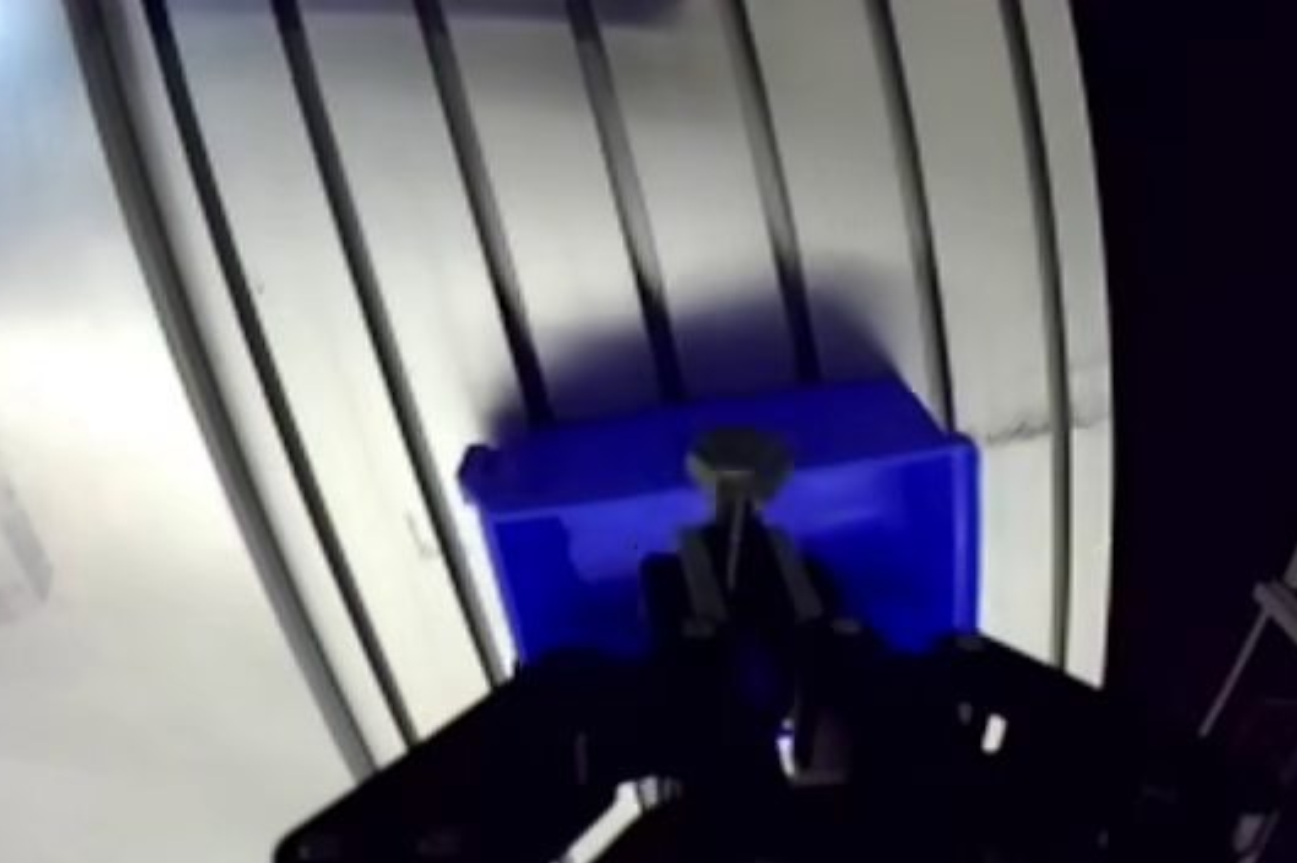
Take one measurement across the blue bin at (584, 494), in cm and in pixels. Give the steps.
True size ≈ 16.6 cm
Edge pixels: (483, 526), (975, 511)
Apparent size = √((975 - 483)² + (526 - 511)²) = 492 px
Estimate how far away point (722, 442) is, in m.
0.173
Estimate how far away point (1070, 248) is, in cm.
30.7
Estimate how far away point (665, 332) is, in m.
0.342
